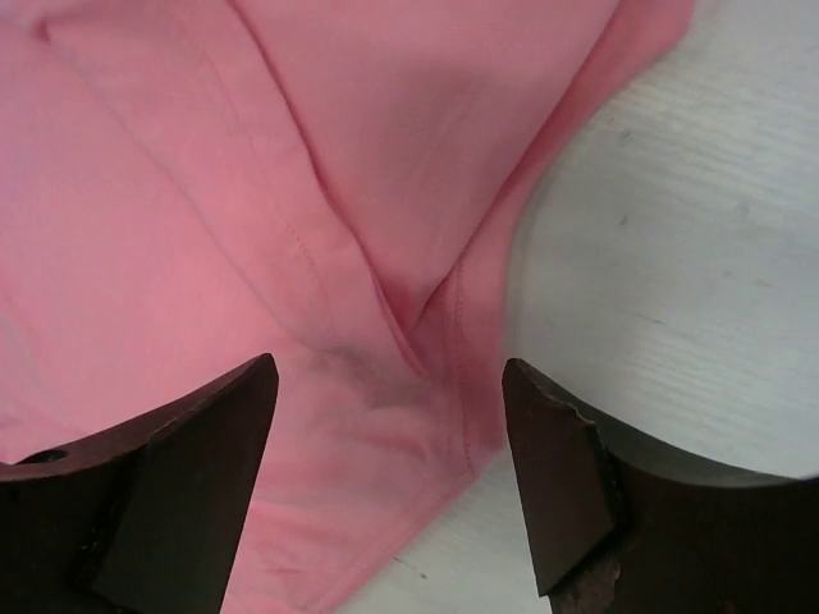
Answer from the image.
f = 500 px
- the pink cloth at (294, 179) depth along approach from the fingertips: 0.063 meters
